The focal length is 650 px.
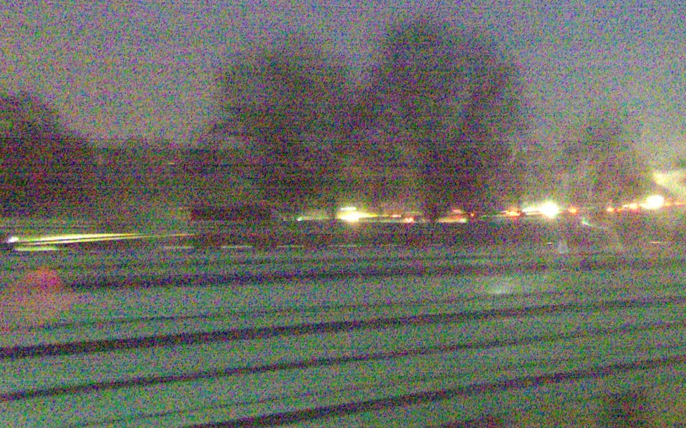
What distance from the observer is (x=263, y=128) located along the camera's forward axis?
3030cm

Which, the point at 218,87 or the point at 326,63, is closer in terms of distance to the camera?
the point at 218,87

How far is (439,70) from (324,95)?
21.7 ft

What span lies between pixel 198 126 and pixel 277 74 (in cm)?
387

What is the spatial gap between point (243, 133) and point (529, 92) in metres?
15.4

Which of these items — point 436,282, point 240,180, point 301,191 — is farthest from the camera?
point 240,180

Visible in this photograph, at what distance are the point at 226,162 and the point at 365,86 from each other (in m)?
7.81

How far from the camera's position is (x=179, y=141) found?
1186 inches

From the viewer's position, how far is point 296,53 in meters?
31.0

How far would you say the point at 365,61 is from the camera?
1361 inches

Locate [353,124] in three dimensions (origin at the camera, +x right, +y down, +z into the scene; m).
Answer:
(0.52, -3.80, 29.22)

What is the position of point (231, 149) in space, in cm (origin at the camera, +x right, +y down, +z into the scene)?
(-519, -300, 3272)

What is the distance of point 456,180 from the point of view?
116ft

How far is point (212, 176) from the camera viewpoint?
32.7m

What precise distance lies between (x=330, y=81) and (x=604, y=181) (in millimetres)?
37551

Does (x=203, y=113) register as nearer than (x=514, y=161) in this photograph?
Yes

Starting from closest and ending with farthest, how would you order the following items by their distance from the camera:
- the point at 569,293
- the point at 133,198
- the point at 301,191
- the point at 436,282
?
the point at 436,282, the point at 569,293, the point at 133,198, the point at 301,191

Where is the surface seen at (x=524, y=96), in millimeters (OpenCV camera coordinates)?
(9660, -6033, 33740)

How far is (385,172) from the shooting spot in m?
30.9

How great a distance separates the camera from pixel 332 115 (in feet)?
95.6

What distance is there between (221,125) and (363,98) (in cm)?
691

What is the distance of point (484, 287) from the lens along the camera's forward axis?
2838mm

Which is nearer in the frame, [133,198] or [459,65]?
[133,198]
